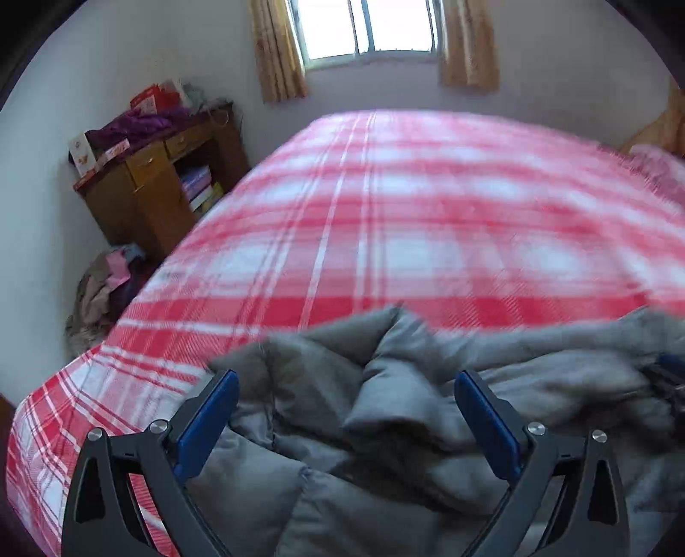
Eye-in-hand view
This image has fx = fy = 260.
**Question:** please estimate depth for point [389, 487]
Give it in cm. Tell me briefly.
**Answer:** In this image, the depth of point [389, 487] is roughly 9.0 cm.

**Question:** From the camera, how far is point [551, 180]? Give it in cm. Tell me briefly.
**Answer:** In this image, the depth of point [551, 180] is roughly 31.6 cm.

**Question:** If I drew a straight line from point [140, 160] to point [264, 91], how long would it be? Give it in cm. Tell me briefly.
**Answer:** The real-world distance between point [140, 160] and point [264, 91] is approximately 100.9 cm.

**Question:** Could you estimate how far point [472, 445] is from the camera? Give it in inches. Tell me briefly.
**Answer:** The depth of point [472, 445] is 3.4 in.

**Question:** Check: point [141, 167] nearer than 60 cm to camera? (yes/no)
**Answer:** No.

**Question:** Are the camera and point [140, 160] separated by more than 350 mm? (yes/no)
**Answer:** Yes.

